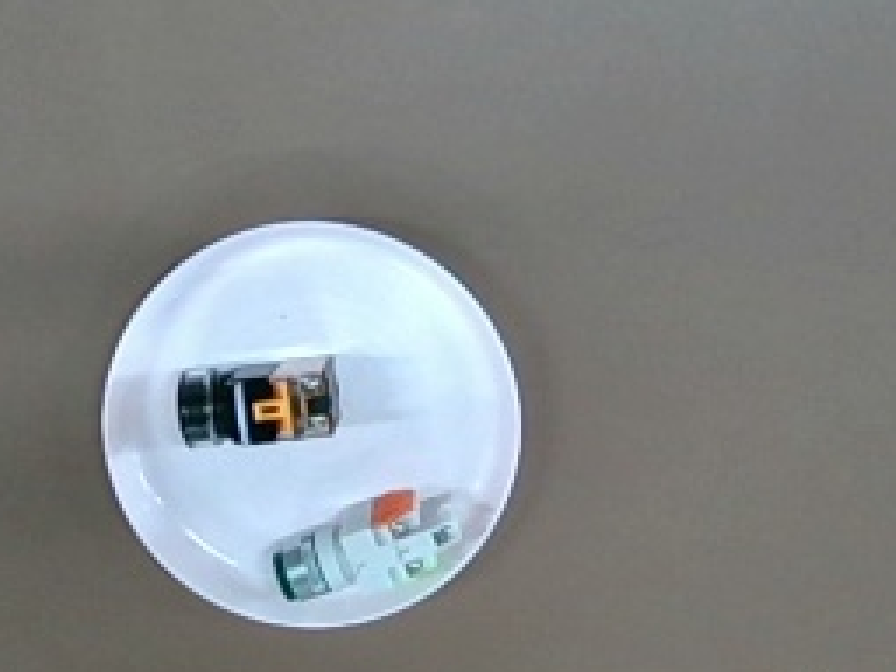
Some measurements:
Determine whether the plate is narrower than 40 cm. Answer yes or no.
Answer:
Yes.
